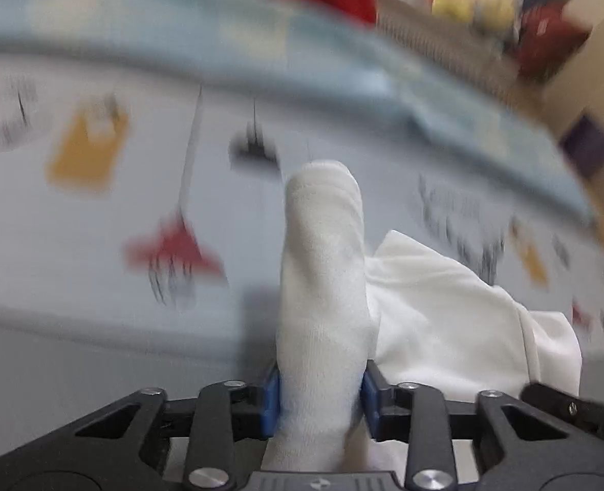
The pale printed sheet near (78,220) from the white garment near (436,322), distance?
0.259 metres.
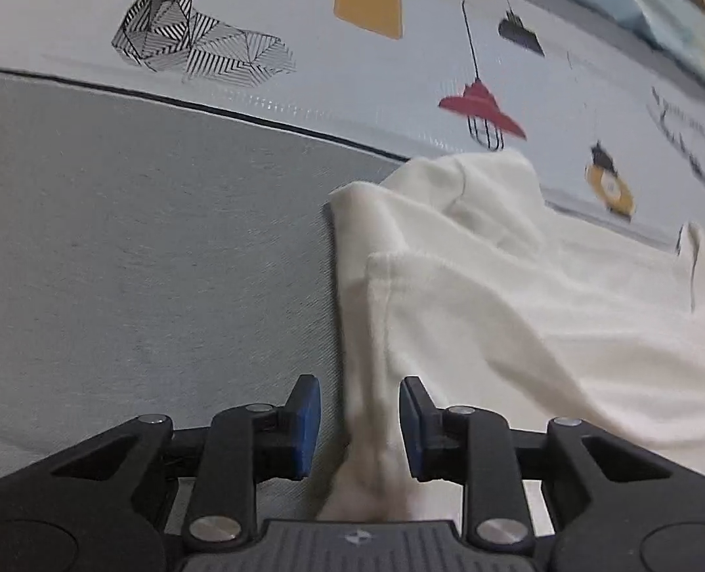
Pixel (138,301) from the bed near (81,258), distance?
0.037 metres.
